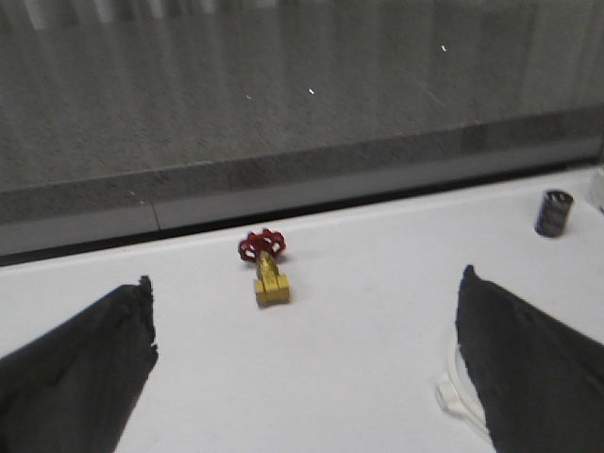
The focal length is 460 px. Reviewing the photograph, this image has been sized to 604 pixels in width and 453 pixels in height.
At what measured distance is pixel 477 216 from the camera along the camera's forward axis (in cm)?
56.5

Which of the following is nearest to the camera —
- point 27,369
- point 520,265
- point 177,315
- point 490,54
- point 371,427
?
point 27,369

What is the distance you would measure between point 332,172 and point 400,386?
250 millimetres

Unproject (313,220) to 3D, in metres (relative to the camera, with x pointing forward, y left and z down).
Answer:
(0.577, -0.014, 0.019)

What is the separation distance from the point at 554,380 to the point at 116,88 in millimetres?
723

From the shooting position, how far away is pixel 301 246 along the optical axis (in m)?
0.54

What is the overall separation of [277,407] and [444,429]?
0.13 meters

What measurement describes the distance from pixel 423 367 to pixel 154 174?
0.33m

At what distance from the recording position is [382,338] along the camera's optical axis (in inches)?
16.87

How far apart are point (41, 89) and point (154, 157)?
1.042 ft

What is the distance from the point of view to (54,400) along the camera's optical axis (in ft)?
0.23

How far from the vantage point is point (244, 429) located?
0.37 m

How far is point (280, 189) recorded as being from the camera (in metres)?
0.56

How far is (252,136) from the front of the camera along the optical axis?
549 mm

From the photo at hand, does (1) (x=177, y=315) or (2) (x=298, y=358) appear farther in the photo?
(1) (x=177, y=315)

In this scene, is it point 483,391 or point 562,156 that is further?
point 562,156

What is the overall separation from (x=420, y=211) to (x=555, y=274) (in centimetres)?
16.2

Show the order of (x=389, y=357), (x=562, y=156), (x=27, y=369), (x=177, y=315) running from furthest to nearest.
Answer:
(x=562, y=156), (x=177, y=315), (x=389, y=357), (x=27, y=369)

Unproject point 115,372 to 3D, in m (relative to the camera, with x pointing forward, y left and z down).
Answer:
(0.089, 0.036, 0.032)

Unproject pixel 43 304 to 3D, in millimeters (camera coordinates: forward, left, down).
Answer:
(486, 270, 103)

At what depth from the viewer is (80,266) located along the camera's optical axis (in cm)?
53.0

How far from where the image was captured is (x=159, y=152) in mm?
529

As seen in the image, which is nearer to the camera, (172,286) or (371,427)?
(371,427)
